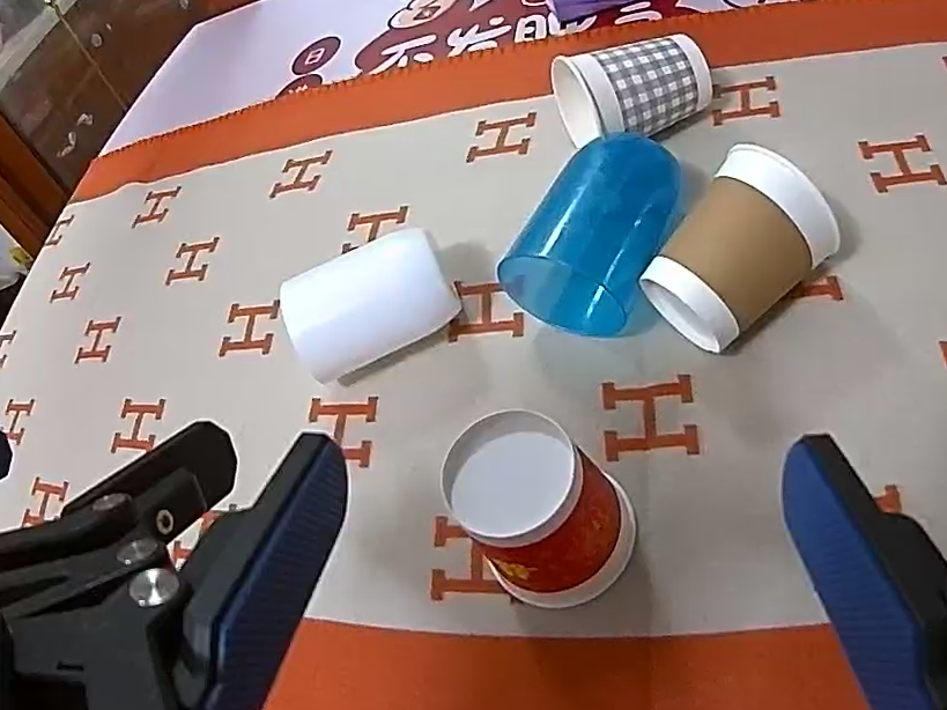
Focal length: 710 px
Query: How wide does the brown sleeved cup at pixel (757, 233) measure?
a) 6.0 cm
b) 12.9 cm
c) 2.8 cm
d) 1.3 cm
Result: a
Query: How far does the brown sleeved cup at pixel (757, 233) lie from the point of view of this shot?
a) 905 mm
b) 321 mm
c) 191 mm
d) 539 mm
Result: b
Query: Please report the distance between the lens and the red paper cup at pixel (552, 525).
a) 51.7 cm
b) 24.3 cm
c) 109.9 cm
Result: b
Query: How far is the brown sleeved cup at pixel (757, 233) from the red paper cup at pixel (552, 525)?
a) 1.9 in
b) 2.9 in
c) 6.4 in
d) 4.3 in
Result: c
